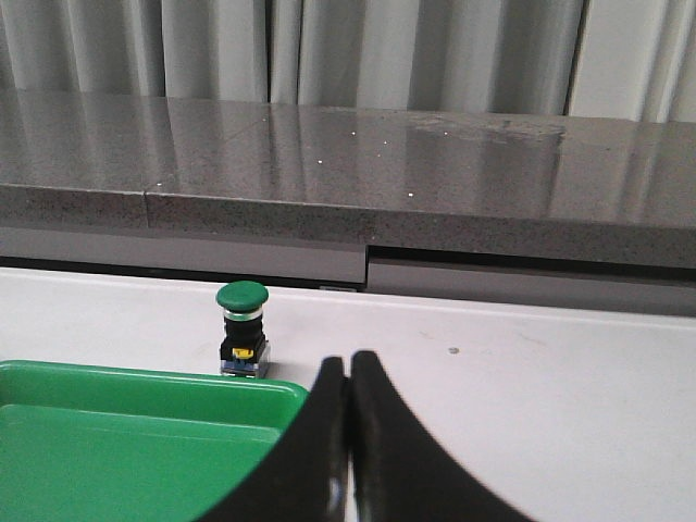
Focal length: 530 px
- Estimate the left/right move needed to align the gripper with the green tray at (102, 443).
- 16.5 cm left.
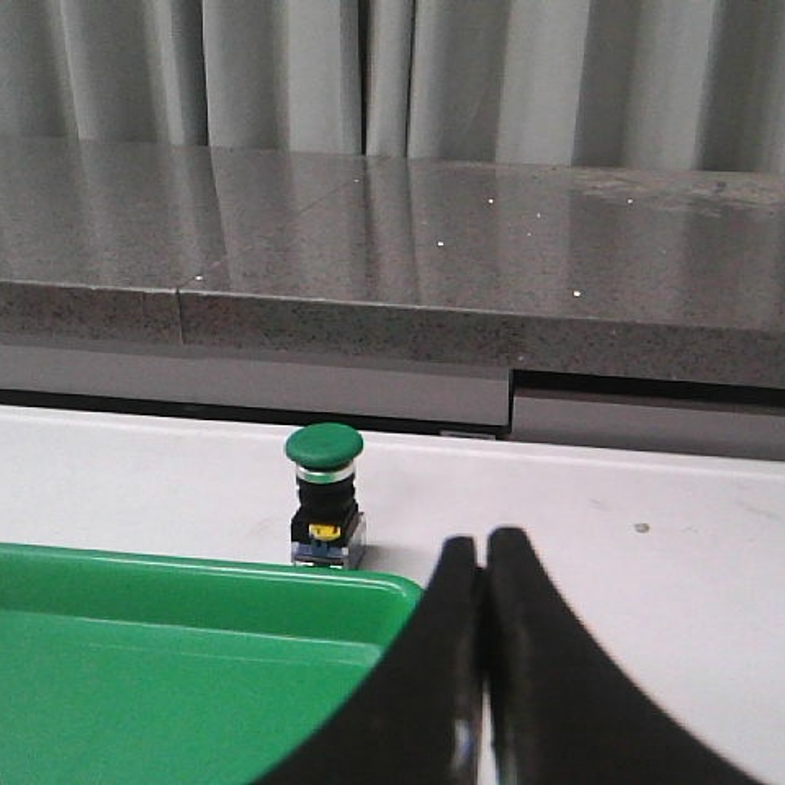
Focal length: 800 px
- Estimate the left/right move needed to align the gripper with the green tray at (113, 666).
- 16.5 cm left.
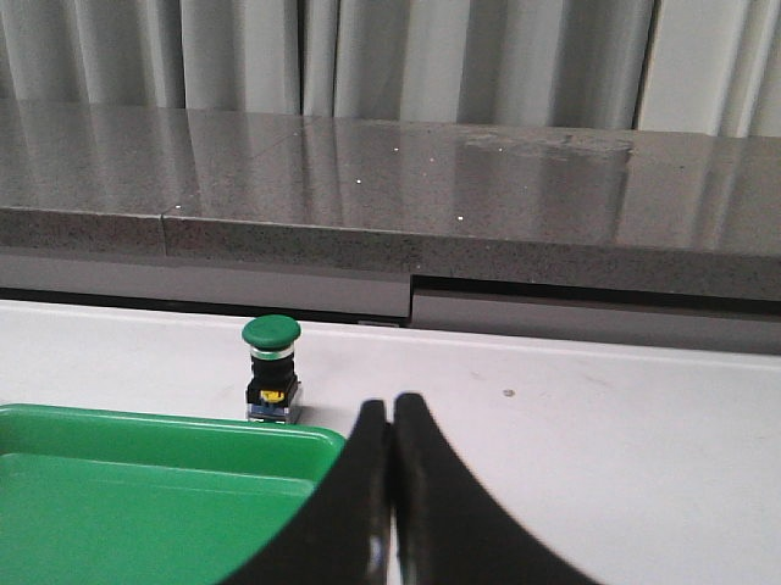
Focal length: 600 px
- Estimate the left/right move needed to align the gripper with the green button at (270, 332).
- 8.2 cm left.
